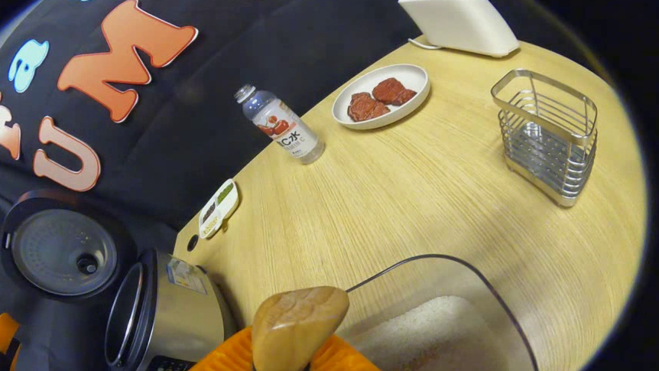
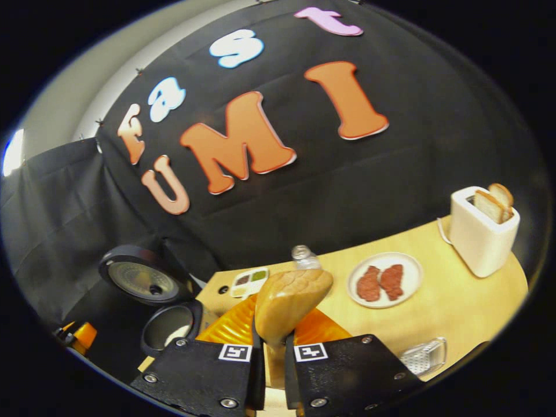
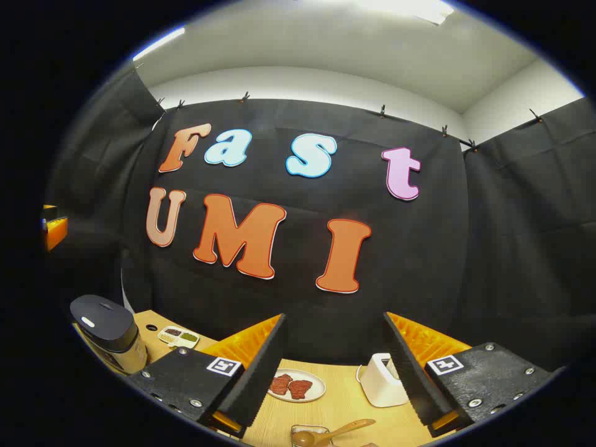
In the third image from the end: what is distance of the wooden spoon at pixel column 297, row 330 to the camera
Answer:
Approximately 7.7 cm.
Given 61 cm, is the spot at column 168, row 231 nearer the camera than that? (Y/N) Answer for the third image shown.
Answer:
N
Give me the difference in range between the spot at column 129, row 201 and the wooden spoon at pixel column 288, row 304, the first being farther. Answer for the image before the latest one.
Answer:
Around 87.8 cm, I think.
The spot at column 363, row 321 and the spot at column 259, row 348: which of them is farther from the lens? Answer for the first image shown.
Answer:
The spot at column 363, row 321, by depth.
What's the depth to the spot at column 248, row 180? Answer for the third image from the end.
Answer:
It's roughly 62.3 cm from the lens.
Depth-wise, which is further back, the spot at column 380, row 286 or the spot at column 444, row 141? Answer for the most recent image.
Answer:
That's the spot at column 444, row 141.
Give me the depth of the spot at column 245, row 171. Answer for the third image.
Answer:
Looks like 86.0 cm.
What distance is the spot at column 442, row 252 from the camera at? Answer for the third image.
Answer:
71.4 cm or so.
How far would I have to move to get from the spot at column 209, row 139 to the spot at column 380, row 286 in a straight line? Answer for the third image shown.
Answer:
Looks like 116.3 cm.
